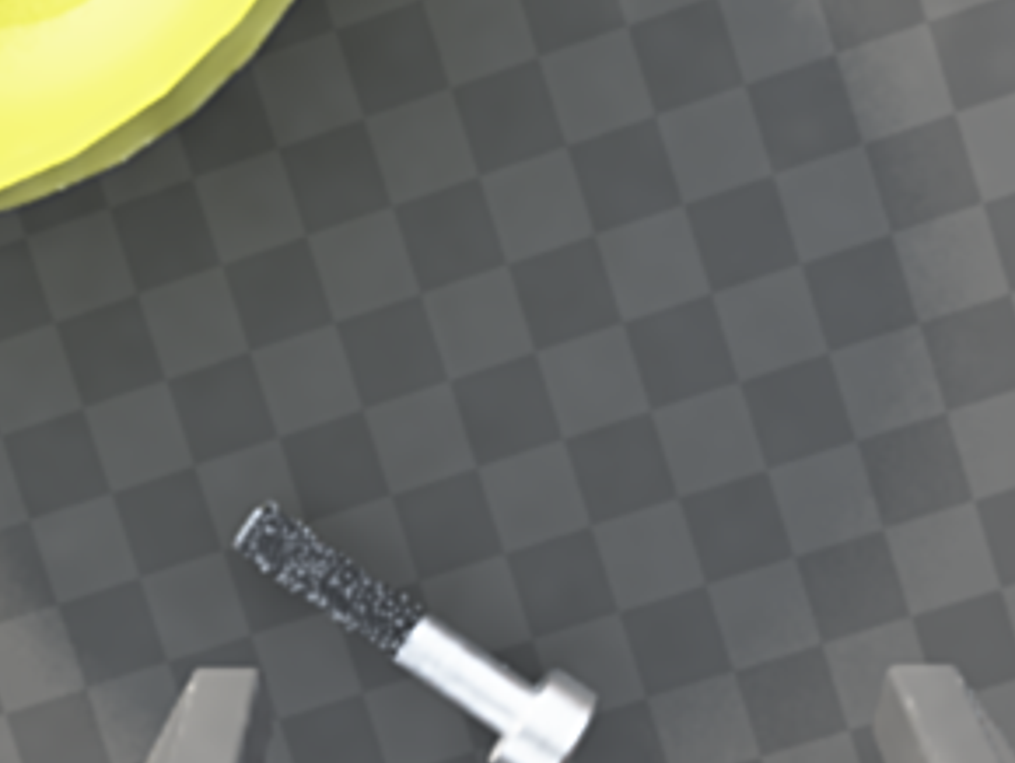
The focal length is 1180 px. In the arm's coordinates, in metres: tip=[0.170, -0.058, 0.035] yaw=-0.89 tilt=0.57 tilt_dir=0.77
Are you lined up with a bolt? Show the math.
Bolt: at (432, 652)
Going straight down, the gripper lands at: (562, 606)
Gap right in the image ~ -0.026 m
Gap up in the image ~ -0.008 m
Image right, in the arm's axes = (cos(yaw), sin(yaw)) = (cos(-0.89), sin(-0.89)) = (0.629, -0.777)
Image up, in the arm's axes = (-sin(yaw), cos(yaw)) = (0.777, 0.629)
Move = gap right * image right + gap up * image up = -0.026 * (0.629, -0.777) + (-0.008) * (0.777, 0.629) = (-0.023, 0.015) m
New position = tip + move = (0.170, -0.058) + (-0.023, 0.015) = (0.147, -0.043) m
Distance to move = sqrt((-0.023)**2 + 0.015**2) = 0.027 m
Lined up (within 0.02 m)? 0.027 >= 0.02, so no
